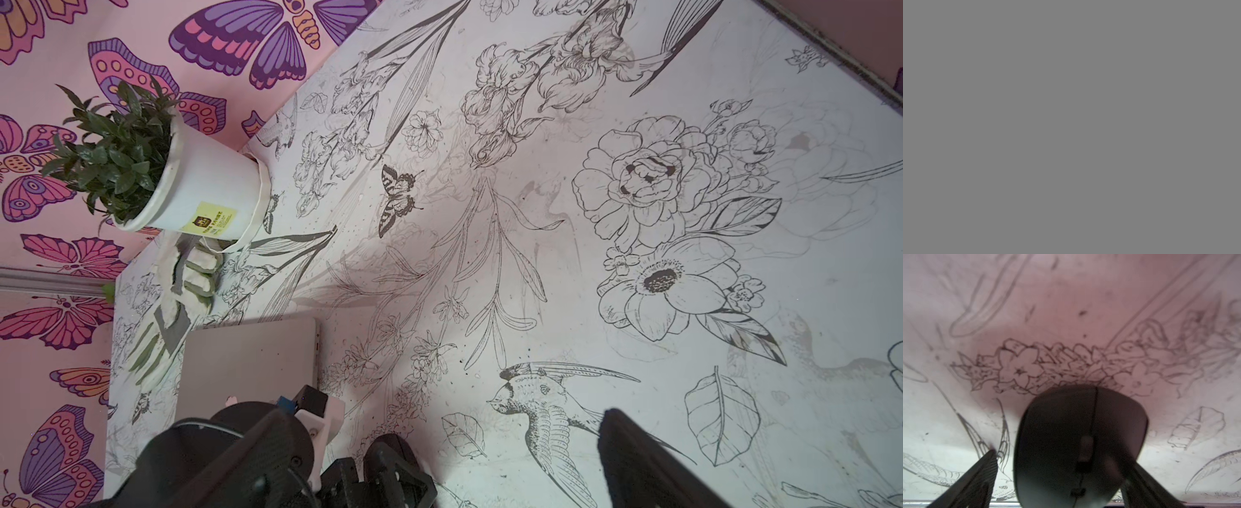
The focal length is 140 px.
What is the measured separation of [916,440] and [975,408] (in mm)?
51

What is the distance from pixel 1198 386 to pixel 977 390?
0.354 feet

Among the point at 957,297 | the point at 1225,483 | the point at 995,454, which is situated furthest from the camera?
the point at 1225,483

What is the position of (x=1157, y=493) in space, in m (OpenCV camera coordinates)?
(0.039, 0.048, 0.070)

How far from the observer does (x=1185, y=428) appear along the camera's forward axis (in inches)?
4.05

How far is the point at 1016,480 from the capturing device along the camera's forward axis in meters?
0.07

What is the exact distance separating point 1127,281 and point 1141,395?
0.05 m

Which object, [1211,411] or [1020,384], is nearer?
[1020,384]

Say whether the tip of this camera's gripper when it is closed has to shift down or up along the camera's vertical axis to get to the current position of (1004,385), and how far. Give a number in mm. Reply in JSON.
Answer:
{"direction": "up", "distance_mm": 47}

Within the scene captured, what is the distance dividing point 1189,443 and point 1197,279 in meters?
0.11

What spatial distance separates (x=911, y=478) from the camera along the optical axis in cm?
10.6

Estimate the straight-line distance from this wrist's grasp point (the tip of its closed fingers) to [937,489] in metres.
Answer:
0.13

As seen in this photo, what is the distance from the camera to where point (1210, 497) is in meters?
0.23

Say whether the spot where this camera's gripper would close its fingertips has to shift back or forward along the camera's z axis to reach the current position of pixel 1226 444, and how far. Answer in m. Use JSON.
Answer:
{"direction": "forward", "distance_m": 0.029}

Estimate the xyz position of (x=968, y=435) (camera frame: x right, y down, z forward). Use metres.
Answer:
(-0.062, 0.031, 0.081)

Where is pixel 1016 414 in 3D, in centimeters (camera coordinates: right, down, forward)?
(-3.0, 1.7, 7.4)

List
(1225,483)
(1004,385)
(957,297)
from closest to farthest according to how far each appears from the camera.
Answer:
(957,297), (1004,385), (1225,483)

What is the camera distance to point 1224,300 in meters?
0.05

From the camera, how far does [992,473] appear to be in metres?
0.08

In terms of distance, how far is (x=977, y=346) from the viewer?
4.9 cm

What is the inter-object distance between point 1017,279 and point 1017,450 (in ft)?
0.21

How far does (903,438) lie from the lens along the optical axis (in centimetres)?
7.5

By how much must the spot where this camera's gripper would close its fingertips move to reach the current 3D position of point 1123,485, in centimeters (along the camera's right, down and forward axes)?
(4.3, 1.4, 0.2)

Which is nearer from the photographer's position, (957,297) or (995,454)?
(957,297)

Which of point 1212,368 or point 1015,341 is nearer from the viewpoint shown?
point 1015,341

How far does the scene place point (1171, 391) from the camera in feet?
0.25

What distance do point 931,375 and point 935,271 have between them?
37mm
